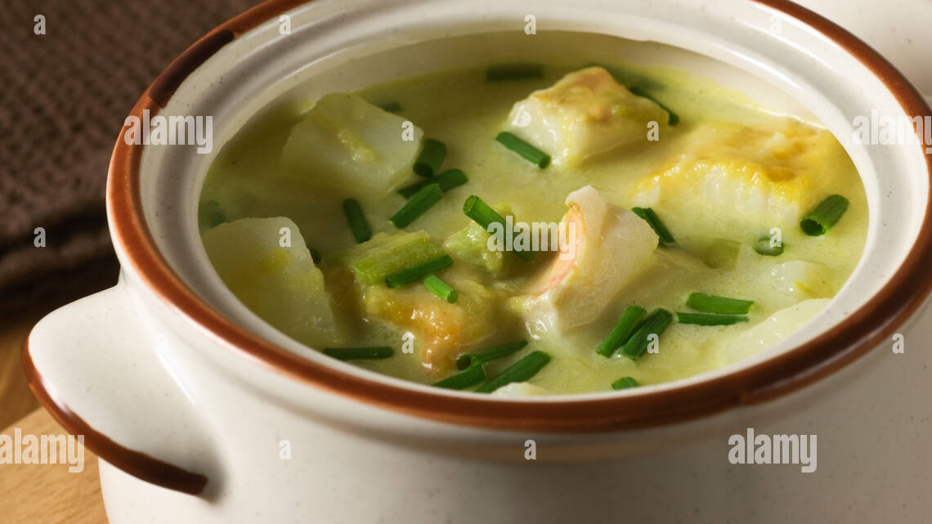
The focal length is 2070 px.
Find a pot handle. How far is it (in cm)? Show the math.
Location: (120, 391)
Endpoints: (52, 313), (212, 495)
Span in pixels = √((212 - 52)² + (495 - 313)²) = 242 px
Actual span ≈ 3.7 cm
Depth = focal length × actual span / span in pixels = 2070 × 3.7 / 242 = 31.6 cm
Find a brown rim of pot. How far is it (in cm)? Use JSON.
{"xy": [553, 414], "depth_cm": 29.1}
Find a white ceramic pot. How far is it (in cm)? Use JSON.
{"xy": [457, 464], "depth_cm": 29.9}
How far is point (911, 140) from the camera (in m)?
0.342
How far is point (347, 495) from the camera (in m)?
0.307
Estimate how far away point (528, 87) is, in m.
0.403
